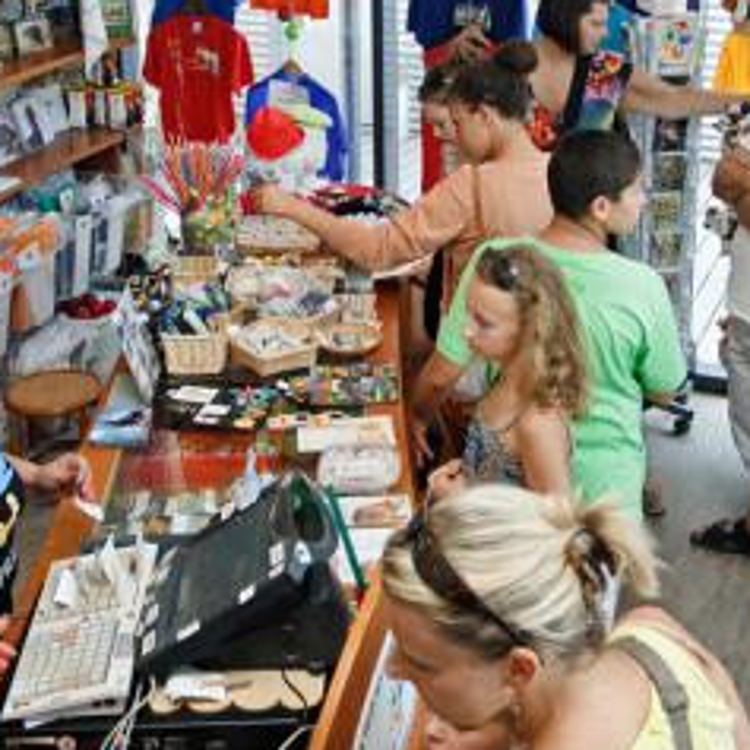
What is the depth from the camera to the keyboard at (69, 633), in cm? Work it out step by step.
Edge pixels: (107, 543), (70, 716)
Actual span parallel to the image plane ~ 26.6 cm
Span in the image = sqrt((107 - 70)**2 + (716 - 543)**2) = 177 px
Focal length ~ 1420 px
Distance = focal length * actual span / span in the image = 1420 * 26.6 / 177 = 213.4 cm
